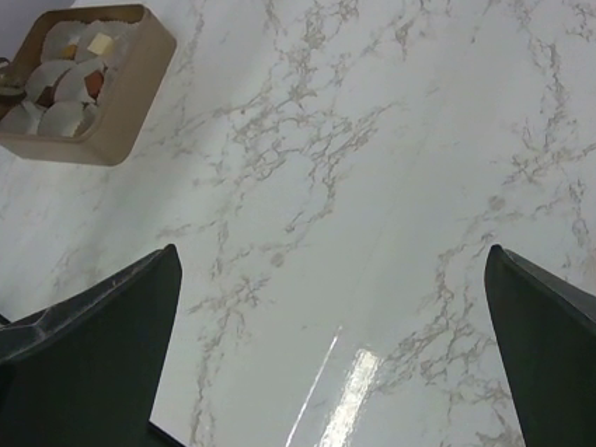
Checking: how far is the surface at (x=152, y=182) from my camera right now?

About 59.0 cm.

does the camera sit more than 20 cm from the surface at (x=125, y=341)

No.

Of the two, the surface at (x=38, y=307) and the surface at (x=265, y=279), which one is farther back?

The surface at (x=38, y=307).

So how far away from us is the surface at (x=484, y=108) in this picture?

About 47.1 cm.

Is it more than 40 cm from the camera to the surface at (x=87, y=275)?

Yes.

How far apart are the surface at (x=38, y=307) and the surface at (x=152, y=182) in real space, point to point?

About 17.0 cm.

what depth is the surface at (x=448, y=86) at

About 49.4 cm.

